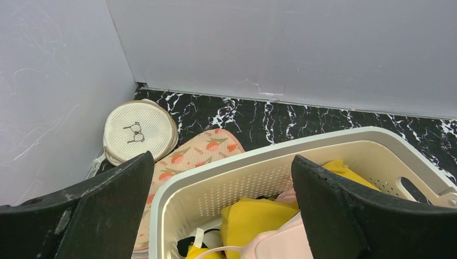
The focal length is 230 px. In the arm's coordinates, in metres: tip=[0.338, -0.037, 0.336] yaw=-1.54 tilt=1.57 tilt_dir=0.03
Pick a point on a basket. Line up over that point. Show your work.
Basket: pixel (251, 175)
Where the gripper would land: (218, 246)
Offset right in the picture ≈ 0.047 m
Offset up in the picture ≈ 0.093 m
Picture right, in the arm's axes = (cos(yaw), sin(yaw)) = (cos(-1.54), sin(-1.54)) = (0.031, -1.000)
Picture up, in the arm's axes = (-sin(yaw), cos(yaw)) = (1.000, 0.031)
Move = offset right × picture right + offset up × picture up = 0.047 × (0.031, -1.000) + 0.093 × (1.000, 0.031) = (0.094, -0.044) m
Goal = tip + move = (0.338, -0.037) + (0.094, -0.044) = (0.432, -0.081) m
Distance to move = √(0.094² + (-0.044)²) = 0.104 m
Lined up before moving (within 0.02 m)? 0.104 ≥ 0.02, so no
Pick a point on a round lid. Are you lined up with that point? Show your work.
Round lid: pixel (140, 126)
Where the gripper would land: (218, 246)
Offset right in the picture ≈ -0.191 m
Offset up in the picture ≈ 0.277 m
Picture right, in the arm's axes = (cos(yaw), sin(yaw)) = (cos(-1.54), sin(-1.54)) = (0.031, -1.000)
Picture up, in the arm's axes = (-sin(yaw), cos(yaw)) = (1.000, 0.031)
Move = offset right × picture right + offset up × picture up = -0.191 × (0.031, -1.000) + 0.277 × (1.000, 0.031) = (0.271, 0.200) m
Goal = tip + move = (0.338, -0.037) + (0.271, 0.200) = (0.609, 0.163) m
Distance to move = √(0.271² + 0.200²) = 0.337 m
Lined up (within 0.02 m)? 0.337 ≥ 0.02, so no
